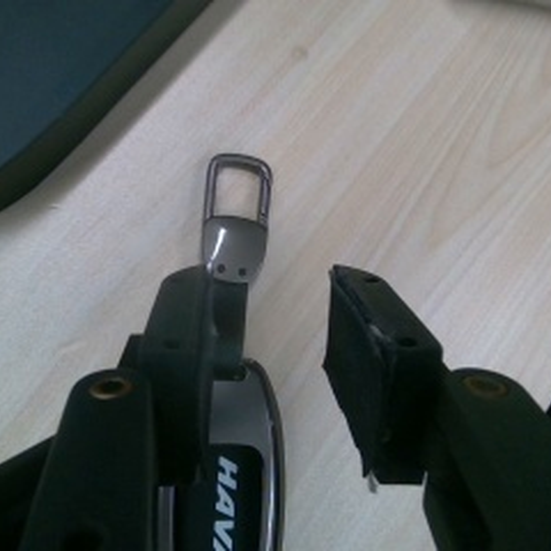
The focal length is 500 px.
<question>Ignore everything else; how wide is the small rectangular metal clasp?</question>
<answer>0.020 metres</answer>
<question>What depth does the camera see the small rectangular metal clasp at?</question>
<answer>0.165 metres</answer>
